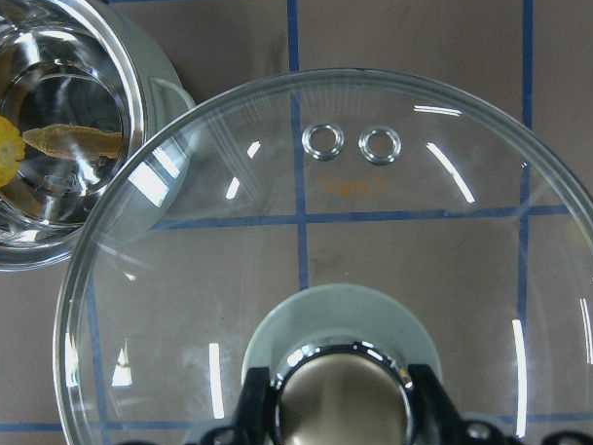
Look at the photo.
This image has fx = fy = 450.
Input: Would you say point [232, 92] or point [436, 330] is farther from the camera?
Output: point [436, 330]
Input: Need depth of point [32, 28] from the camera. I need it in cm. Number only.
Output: 40.6
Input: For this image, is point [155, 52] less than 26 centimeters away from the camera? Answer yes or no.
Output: no
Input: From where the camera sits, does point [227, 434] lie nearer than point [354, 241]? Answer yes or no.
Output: yes
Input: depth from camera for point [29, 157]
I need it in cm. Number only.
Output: 44.8
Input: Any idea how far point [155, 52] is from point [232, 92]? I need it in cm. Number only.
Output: 22.9
